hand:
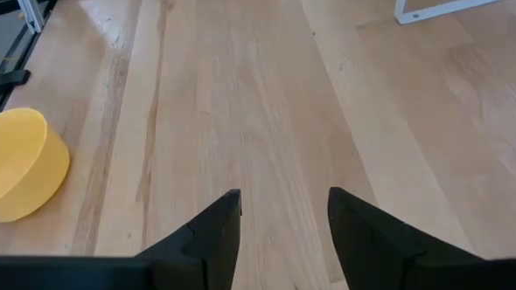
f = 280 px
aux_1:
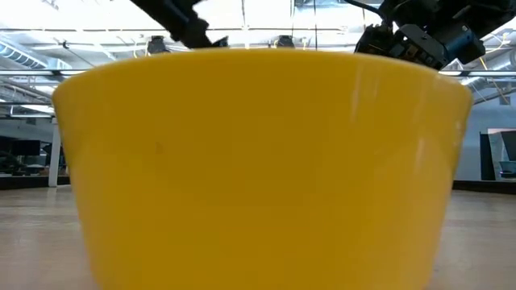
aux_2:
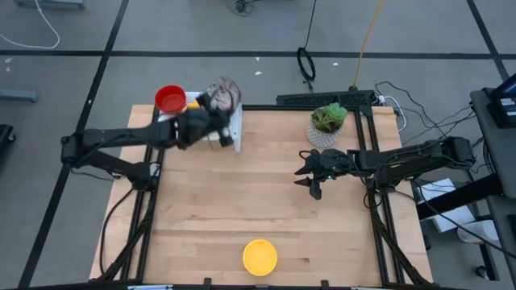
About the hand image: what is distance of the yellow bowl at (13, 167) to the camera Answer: approximately 31 centimetres
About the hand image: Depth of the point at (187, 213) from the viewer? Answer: approximately 24 centimetres
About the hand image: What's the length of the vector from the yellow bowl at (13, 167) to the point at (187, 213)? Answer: approximately 22 centimetres
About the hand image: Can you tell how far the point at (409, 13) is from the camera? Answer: approximately 31 centimetres
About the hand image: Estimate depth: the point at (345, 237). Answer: approximately 9 centimetres
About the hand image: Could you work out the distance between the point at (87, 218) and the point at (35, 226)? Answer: approximately 6 centimetres
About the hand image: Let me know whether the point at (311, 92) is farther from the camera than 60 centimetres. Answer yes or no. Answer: no
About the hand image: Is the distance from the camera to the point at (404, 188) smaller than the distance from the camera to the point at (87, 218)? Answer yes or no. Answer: yes
